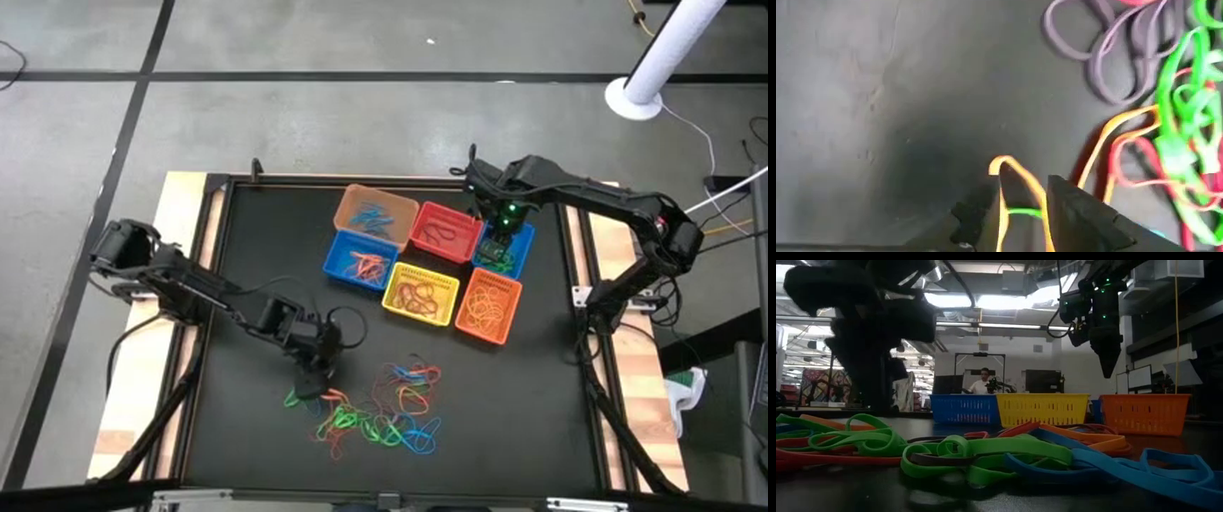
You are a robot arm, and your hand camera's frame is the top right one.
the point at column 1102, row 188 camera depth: 6 inches
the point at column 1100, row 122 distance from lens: 6 inches
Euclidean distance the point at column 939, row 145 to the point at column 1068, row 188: 2 inches
